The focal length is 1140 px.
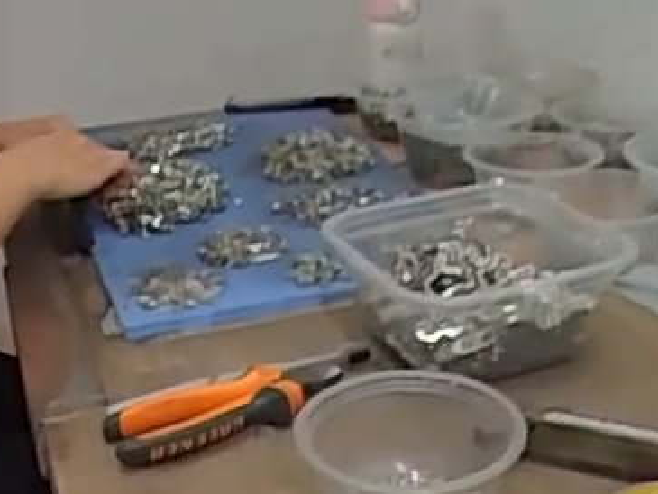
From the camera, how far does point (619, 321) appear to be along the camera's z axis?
31.97 inches

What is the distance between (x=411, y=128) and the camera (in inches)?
42.52

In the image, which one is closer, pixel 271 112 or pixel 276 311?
pixel 276 311

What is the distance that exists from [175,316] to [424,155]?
34.1cm

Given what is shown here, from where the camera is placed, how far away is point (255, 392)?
2.288ft

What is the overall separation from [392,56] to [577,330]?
0.755 meters

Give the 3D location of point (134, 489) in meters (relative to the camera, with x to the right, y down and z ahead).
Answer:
(-0.111, 0.139, 0.647)

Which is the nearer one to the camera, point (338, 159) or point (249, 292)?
point (249, 292)

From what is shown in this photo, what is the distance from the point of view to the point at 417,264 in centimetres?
80.1

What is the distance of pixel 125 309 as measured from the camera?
2.760ft

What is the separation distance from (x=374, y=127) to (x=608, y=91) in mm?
274

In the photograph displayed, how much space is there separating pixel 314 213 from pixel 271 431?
1.028 ft

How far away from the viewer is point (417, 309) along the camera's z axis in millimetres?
731

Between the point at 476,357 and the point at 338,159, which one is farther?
the point at 338,159

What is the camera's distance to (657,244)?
86.4 centimetres

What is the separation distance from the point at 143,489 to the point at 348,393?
13.0 cm

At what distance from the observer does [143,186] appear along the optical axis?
3.391 feet

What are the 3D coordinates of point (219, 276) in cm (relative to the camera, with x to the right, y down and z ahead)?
(-8.5, 2.3, 88.3)

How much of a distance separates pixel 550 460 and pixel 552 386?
0.113 m

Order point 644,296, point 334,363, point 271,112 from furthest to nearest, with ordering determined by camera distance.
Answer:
point 271,112
point 644,296
point 334,363

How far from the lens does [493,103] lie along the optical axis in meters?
1.156

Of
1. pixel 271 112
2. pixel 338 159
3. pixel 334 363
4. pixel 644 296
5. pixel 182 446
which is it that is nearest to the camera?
pixel 182 446

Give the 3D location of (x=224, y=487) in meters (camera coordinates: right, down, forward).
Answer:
(-0.059, 0.137, 0.644)
